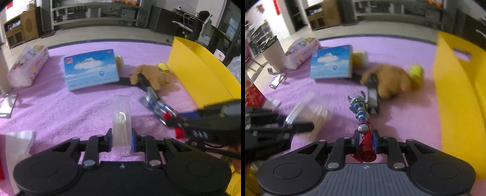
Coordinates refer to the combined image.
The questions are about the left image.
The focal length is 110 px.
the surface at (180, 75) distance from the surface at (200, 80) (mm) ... 81
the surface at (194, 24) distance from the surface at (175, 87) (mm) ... 1636
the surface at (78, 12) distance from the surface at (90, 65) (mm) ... 2120
